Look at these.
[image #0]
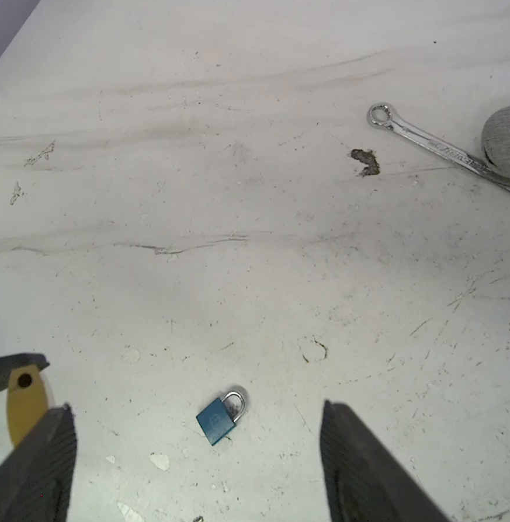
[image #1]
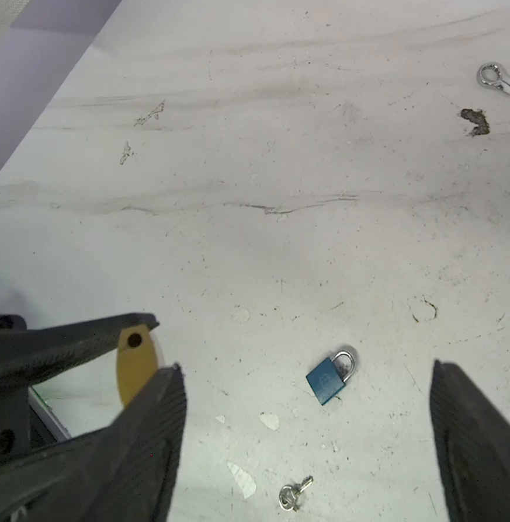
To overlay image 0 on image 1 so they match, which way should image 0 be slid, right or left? Right
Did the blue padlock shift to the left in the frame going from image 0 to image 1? No
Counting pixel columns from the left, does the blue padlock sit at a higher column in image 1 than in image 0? Yes
